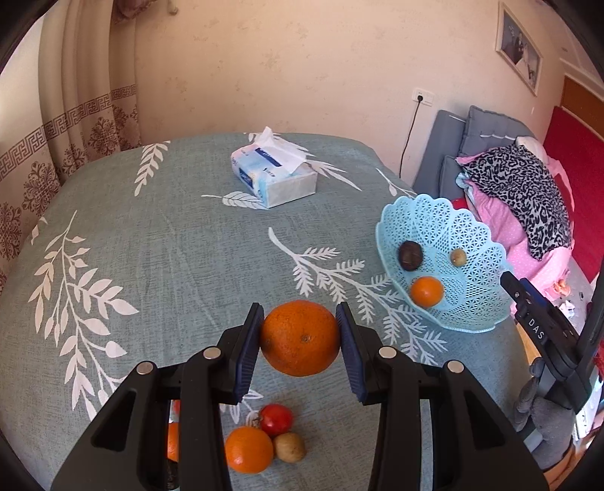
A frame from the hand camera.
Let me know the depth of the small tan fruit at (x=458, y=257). 27.9 cm.
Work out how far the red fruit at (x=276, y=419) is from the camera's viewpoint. 14.2 cm.
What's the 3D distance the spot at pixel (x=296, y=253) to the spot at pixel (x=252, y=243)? 5.6 cm.
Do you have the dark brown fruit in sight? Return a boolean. True
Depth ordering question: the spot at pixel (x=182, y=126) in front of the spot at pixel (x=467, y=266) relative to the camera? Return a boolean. False
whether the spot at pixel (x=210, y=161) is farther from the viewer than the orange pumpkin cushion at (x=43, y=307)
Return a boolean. I can't tell, because I don't see any orange pumpkin cushion.
